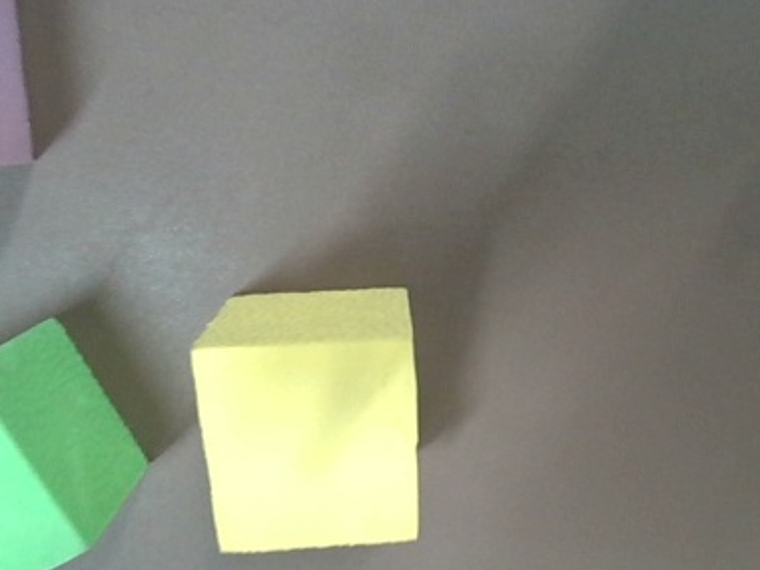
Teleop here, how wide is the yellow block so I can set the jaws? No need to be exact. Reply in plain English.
The true width of the yellow block is 59 mm.
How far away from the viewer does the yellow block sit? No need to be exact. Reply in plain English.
The yellow block is at a depth of 211 mm.
